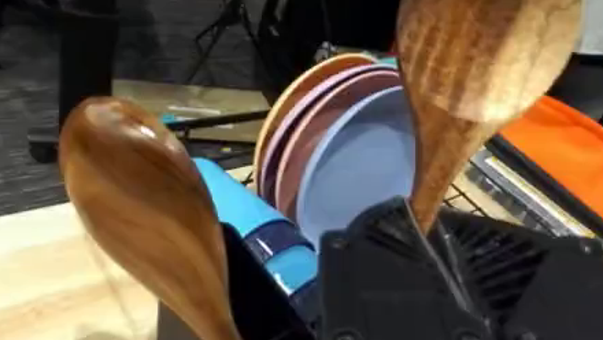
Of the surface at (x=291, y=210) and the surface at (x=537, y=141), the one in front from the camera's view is the surface at (x=291, y=210).
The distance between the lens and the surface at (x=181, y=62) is 239.2 centimetres.
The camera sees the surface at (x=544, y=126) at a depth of 64.5 centimetres.
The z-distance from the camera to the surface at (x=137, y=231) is 20.0 centimetres.
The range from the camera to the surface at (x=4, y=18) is 221.9 centimetres.
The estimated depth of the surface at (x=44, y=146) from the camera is 164.1 centimetres.
